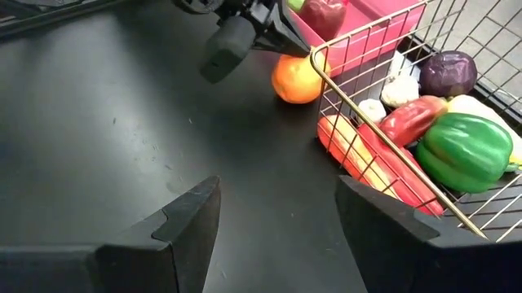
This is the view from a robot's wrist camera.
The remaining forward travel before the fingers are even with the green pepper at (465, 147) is 0.15 meters.
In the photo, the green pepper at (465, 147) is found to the right of the gripper.
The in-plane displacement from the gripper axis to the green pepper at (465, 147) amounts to 0.20 meters right and 0.04 meters down.
